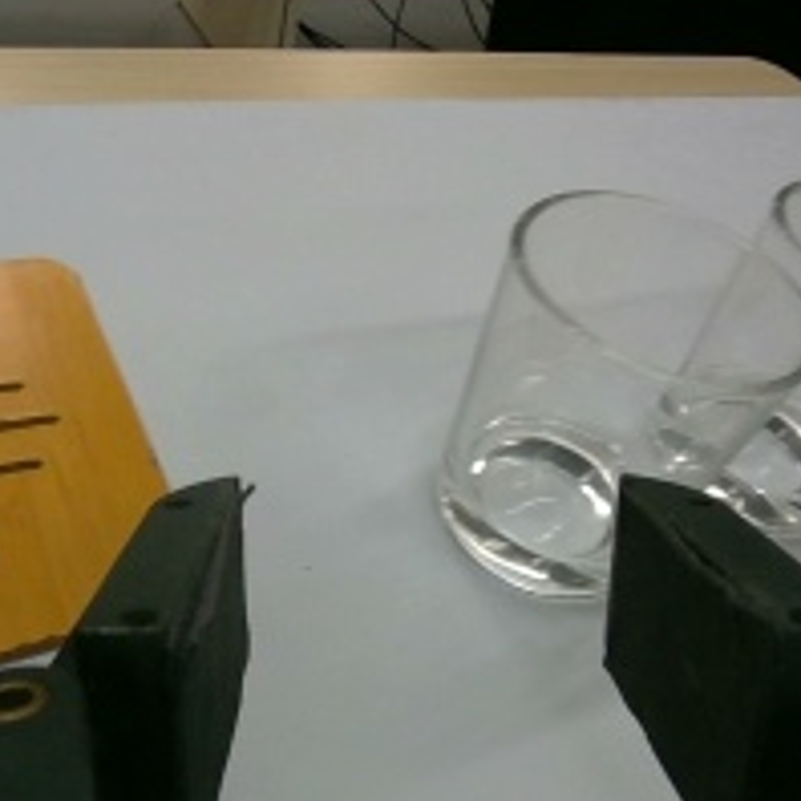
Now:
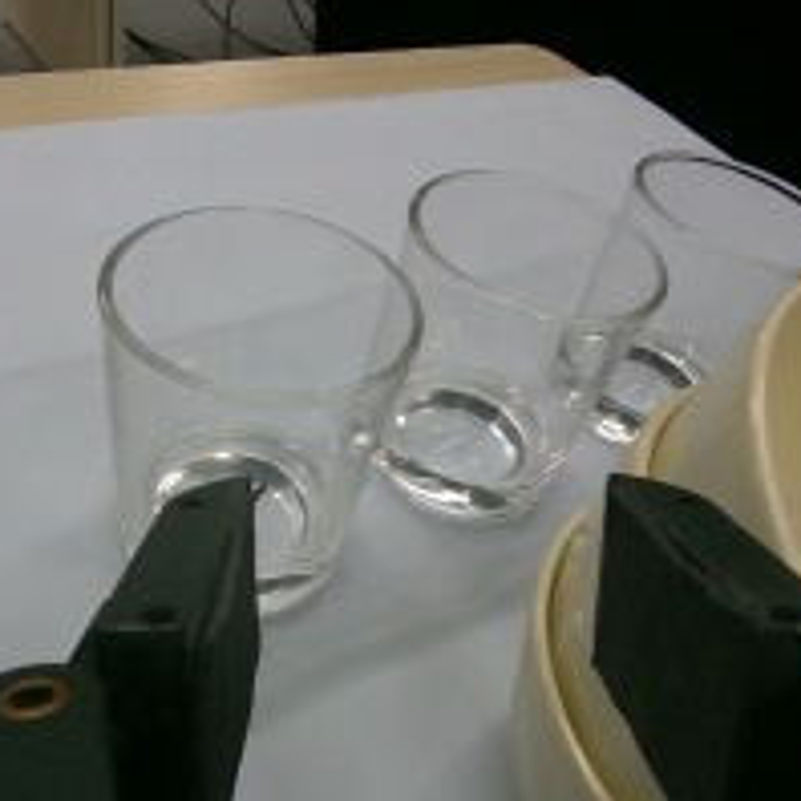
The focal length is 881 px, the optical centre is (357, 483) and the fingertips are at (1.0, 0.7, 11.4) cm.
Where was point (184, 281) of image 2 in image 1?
[590, 255]
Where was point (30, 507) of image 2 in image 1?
[345, 468]
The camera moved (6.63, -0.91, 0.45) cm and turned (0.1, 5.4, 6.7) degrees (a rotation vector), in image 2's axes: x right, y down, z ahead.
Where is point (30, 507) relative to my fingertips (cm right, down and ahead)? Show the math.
Match in image 1: (345, 468)
Lens distortion: small
Corrected for the turn = (345, 468) rotated by (-0.1, -5.4, -6.7) degrees = (260, 476)
Parallax in x = 260 - 30 = 230 px
Pixels from centre = 260 - 357 = -97 px
Depth = (focal length · move right - pixels from centre · move ahead) / parallax = (881 · 6.63 - (-97) · 0.45) / 230 = (5841.03 - (-43.65)) / 230 = 5884.68 / 230 = 25.6 cm
Right of the camera = (x - centre x) · depth / focal length = (30 - 357) · 25.6 / 881 = -9.5 cm
Down from the camera = (y - centre y) · depth / focal length = (507 - 483) · 25.6 / 881 = 0.7 cm
From the fingertips = (right, down, depth) - fingertips = (-9.5, 0.7, 25.6) - (1.0, 0.7, 11.4) = (-10.5, 0.0, 14.2) cm
Between the fingers? no
